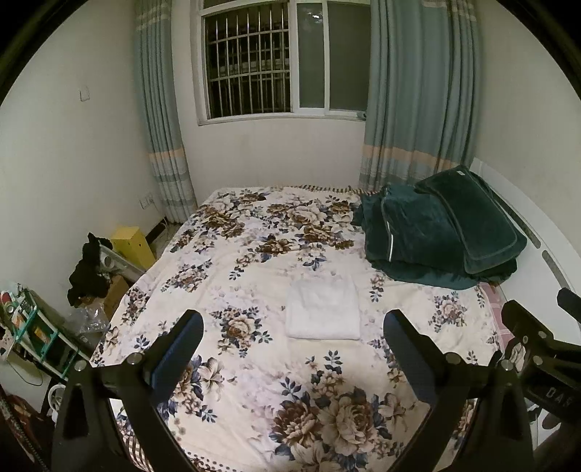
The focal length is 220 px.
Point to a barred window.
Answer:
(254, 58)

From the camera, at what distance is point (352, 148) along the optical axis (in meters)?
1.550

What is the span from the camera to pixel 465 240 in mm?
808

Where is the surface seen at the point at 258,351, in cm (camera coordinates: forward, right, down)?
(67.6, -10.7, 35.3)

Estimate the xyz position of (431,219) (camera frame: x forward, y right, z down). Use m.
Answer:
(0.910, 0.664, -0.118)

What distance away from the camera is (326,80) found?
1349 millimetres

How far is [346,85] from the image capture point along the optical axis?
1.348 meters

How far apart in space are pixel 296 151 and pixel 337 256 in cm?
102.2

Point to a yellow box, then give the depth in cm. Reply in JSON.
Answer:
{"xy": [133, 243], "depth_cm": 143.6}

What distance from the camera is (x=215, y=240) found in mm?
1131

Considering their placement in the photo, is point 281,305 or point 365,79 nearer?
point 281,305

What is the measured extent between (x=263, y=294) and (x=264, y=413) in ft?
1.522

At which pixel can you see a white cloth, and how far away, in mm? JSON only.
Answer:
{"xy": [322, 309], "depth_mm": 752}

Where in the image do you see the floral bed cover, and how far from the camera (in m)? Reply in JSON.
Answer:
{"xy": [254, 247], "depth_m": 1.083}

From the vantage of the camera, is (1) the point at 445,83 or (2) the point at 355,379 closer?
(2) the point at 355,379

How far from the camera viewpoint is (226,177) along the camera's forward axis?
1.898 metres

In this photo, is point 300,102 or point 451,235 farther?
point 300,102

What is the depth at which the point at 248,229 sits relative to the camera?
3.928 feet

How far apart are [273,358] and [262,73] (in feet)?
6.503

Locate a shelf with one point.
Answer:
(33, 338)

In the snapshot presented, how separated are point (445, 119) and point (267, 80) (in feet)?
4.743

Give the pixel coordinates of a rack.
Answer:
(51,333)

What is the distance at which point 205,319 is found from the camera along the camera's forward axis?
766 millimetres
